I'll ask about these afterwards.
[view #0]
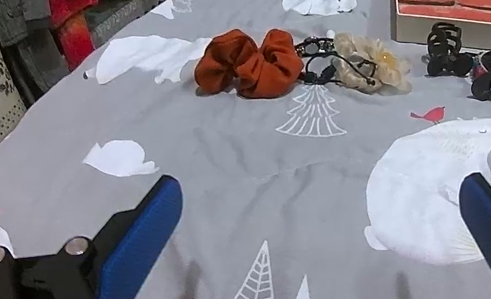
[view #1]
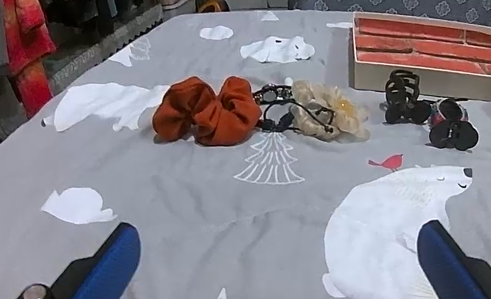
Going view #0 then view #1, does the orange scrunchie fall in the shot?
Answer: yes
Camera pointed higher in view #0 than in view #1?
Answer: no
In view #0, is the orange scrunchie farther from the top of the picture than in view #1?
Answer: no
